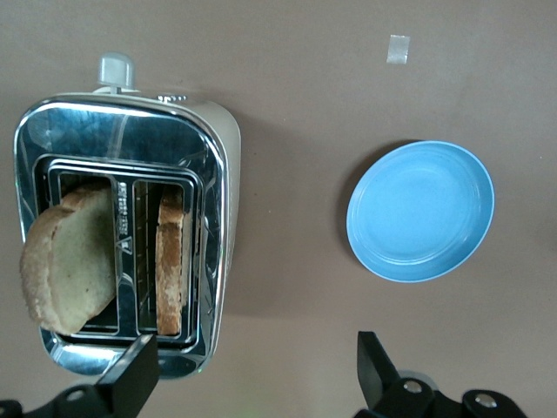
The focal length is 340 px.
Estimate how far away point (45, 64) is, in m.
0.375
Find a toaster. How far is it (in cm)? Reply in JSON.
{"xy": [142, 141], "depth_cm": 23.2}
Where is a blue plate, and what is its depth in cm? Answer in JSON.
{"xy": [422, 205], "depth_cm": 45.7}
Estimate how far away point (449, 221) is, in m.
0.466
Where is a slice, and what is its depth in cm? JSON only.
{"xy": [66, 263], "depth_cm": 23.3}
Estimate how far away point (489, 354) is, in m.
0.563
